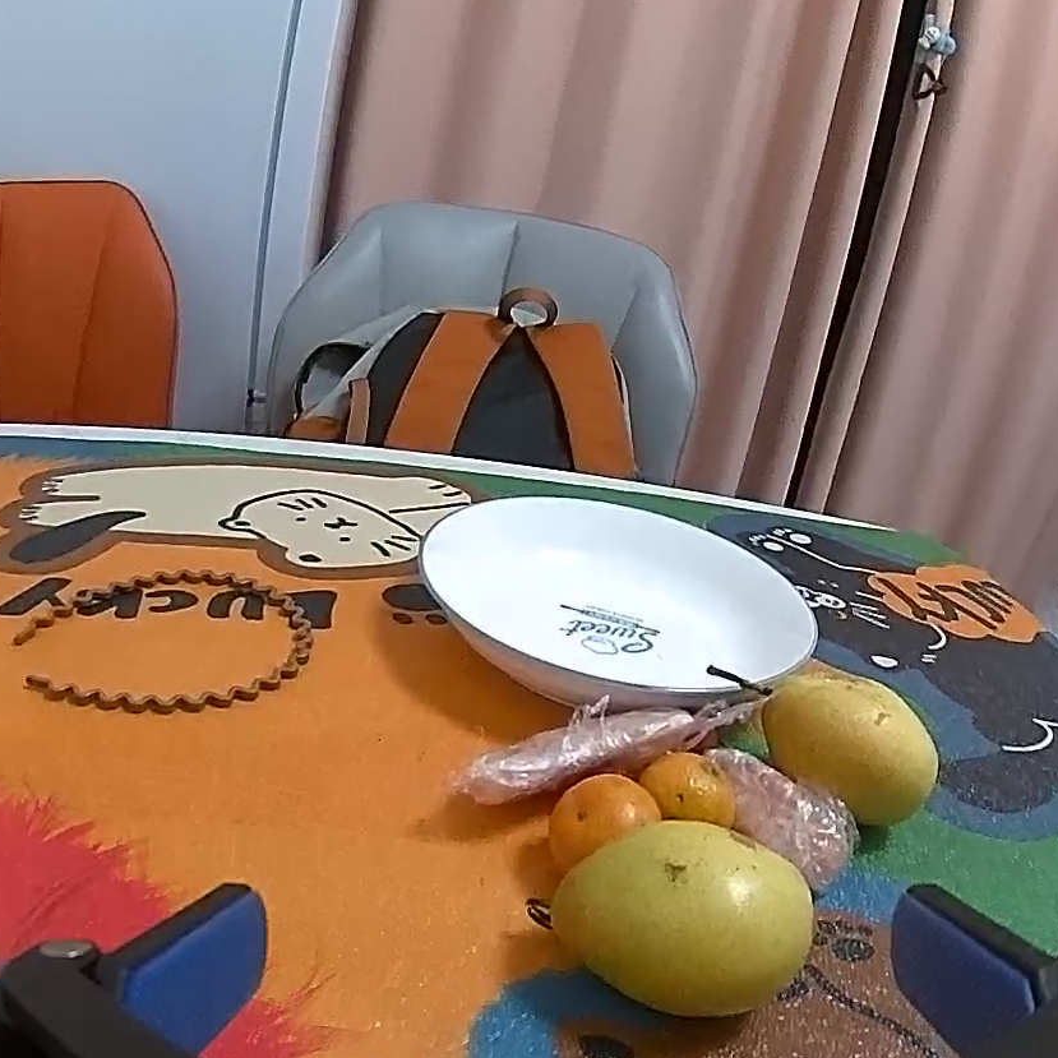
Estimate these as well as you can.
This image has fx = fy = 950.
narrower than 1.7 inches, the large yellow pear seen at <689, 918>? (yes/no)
no

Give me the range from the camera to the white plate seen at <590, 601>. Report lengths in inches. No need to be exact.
21 inches

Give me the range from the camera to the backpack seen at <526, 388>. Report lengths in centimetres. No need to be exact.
95 centimetres

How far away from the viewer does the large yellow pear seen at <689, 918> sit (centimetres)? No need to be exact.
27 centimetres

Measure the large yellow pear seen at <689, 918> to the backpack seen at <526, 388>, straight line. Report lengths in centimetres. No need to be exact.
77 centimetres

